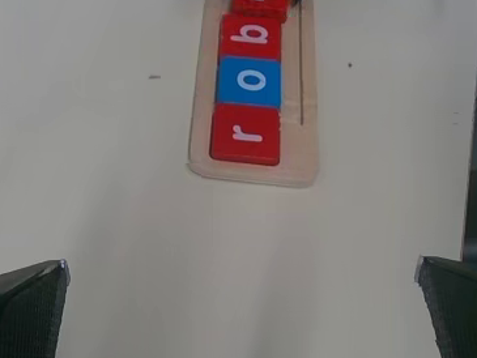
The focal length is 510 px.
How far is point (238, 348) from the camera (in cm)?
19.9
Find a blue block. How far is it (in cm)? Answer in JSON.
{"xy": [248, 81], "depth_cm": 24.5}
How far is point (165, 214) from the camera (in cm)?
22.3
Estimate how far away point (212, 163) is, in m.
0.232
